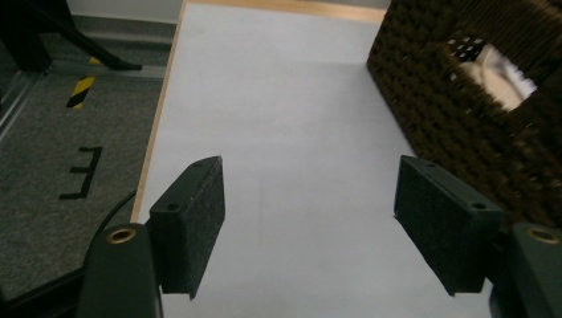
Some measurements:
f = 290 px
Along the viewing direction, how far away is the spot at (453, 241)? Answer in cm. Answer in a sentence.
Measured from the camera, the spot at (453, 241) is 7.2 cm away.
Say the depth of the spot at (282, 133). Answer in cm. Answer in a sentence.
The range from the camera to the spot at (282, 133) is 24.2 cm.
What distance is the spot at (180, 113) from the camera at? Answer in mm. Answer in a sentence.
In camera coordinates, the spot at (180, 113) has a depth of 240 mm.
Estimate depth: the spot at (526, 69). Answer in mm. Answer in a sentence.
The estimated depth of the spot at (526, 69) from the camera is 153 mm.
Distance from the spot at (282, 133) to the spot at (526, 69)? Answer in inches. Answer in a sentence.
The vector from the spot at (526, 69) to the spot at (282, 133) has a length of 6.3 in.
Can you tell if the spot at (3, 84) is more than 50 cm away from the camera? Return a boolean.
true
